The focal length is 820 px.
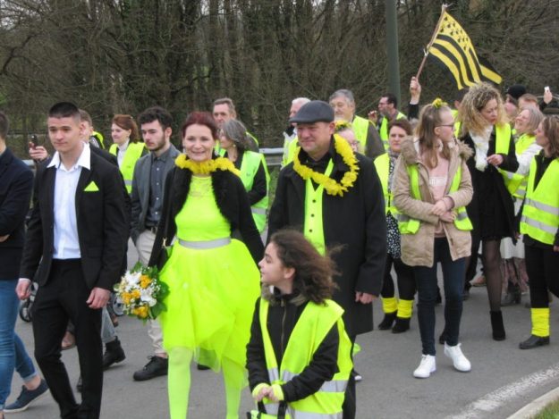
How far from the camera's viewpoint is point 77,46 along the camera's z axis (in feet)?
60.7

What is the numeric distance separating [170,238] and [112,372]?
5.94 feet

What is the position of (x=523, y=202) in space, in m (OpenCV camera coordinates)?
(2.31, -0.07, 7.76)

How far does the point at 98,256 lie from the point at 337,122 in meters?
2.52

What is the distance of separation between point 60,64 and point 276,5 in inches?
219

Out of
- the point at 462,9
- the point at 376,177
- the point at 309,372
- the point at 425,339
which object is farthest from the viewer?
the point at 462,9

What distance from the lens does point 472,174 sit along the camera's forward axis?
24.1 feet

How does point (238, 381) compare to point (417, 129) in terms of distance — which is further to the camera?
point (417, 129)

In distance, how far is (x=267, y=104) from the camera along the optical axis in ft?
66.6

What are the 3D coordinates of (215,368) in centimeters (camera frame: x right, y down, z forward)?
(-42, 105, 543)

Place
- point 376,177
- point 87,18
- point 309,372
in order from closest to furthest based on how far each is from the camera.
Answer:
point 309,372 < point 376,177 < point 87,18

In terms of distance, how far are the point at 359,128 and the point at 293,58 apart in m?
12.6

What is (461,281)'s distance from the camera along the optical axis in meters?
6.34

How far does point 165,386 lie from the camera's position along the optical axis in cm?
633

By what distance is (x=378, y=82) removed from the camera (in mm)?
20875

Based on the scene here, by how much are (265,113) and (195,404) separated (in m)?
15.2

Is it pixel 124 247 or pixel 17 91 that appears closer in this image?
pixel 124 247

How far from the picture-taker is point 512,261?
8.47 meters

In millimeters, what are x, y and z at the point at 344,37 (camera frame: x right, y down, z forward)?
(1673, -4423, 21062)

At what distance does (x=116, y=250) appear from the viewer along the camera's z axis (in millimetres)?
5168

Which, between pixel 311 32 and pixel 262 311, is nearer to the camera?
pixel 262 311

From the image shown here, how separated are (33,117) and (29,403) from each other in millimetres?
13640

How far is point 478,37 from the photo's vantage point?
883 inches
